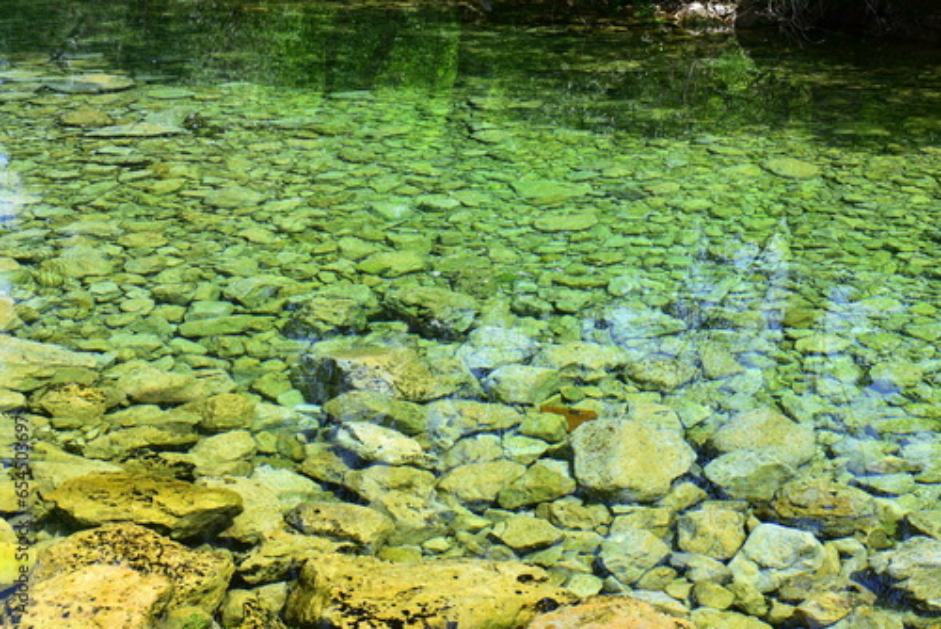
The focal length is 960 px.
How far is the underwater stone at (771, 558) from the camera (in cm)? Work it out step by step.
Edges: (728, 564), (823, 564)
Physical span ≈ 26.7 cm
Span in the image = 823 - 728 = 95 px
Depth = focal length · physical span / span in the image = 960 · 26.7 / 95 = 269.8 cm
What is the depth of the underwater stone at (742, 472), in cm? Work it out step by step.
Edges: (704, 466), (786, 482)
Physical span ≈ 27.1 cm
Span in the image = √((786 - 704)² + (482 - 466)²) = 84 px
Depth = focal length · physical span / span in the image = 960 · 27.1 / 84 = 309.7 cm
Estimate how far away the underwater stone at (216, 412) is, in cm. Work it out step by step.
Edges: (184, 406), (256, 399)
Physical span ≈ 25.1 cm
Span in the image = √((256 - 184)² + (406 - 399)²) = 72 px
Depth = focal length · physical span / span in the image = 960 · 25.1 / 72 = 334.7 cm
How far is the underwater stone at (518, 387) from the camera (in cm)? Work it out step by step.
Edges: (484, 380), (558, 387)
Physical span ≈ 28.2 cm
Span in the image = √((558 - 484)² + (387 - 380)²) = 74 px
Depth = focal length · physical span / span in the image = 960 · 28.2 / 74 = 365.8 cm
